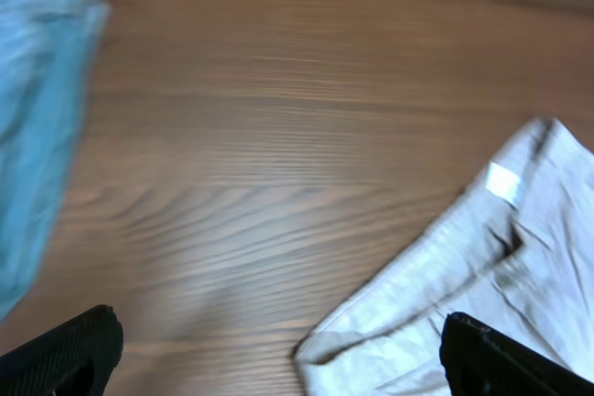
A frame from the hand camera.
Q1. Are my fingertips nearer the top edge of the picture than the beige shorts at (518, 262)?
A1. No.

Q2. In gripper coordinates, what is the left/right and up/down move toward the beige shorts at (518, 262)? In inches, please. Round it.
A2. Right by 10 inches, down by 6 inches.

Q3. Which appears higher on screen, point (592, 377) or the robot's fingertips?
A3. The robot's fingertips.

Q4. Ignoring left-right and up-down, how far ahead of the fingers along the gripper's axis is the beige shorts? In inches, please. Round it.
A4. ~10 inches.

